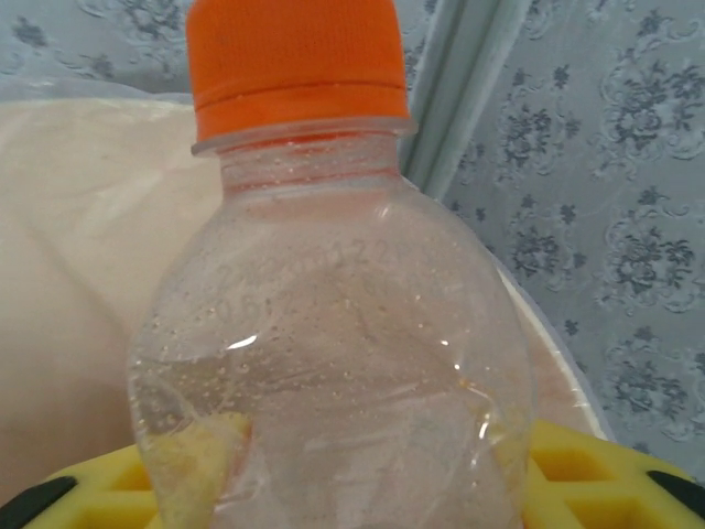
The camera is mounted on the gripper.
What distance is point (610, 20) from the camera at? A rough figure will do. Answer: 22 centimeters
What is the distance between the orange cap at (292, 61) and point (67, 126), measured point to point? A rough figure will do. Answer: 11 centimeters
Could you estimate how far the orange cap at (292, 61) is from the camera? A rough figure will do. Answer: 8 centimeters
